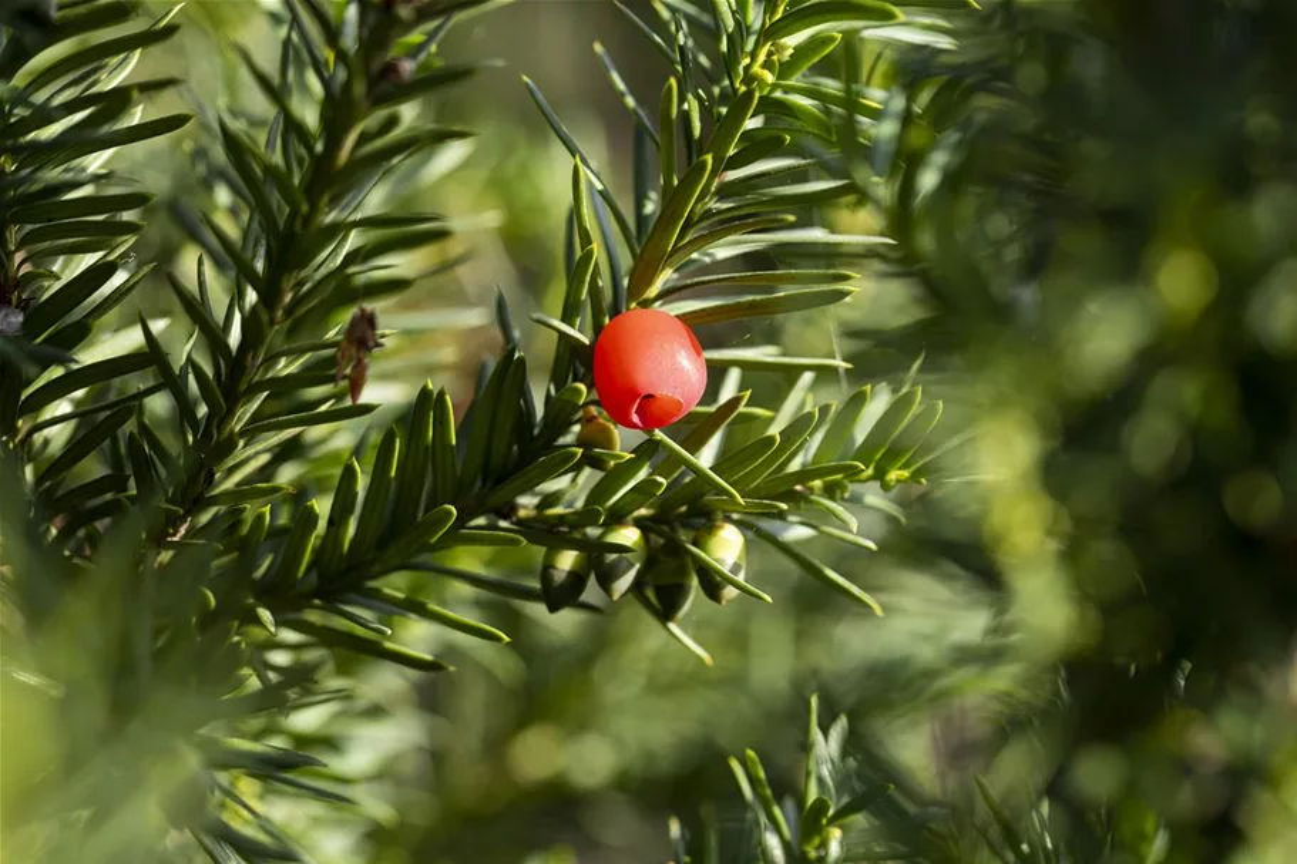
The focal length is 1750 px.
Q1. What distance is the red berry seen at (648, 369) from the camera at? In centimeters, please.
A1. 14.3

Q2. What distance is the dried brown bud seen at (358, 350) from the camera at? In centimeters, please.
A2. 14.5

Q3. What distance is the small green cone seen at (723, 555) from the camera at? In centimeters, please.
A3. 15.3

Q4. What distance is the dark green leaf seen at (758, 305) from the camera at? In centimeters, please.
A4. 15.6

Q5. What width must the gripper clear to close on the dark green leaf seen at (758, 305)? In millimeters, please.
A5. 2

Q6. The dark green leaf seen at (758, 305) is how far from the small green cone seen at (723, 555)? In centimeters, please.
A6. 2.3

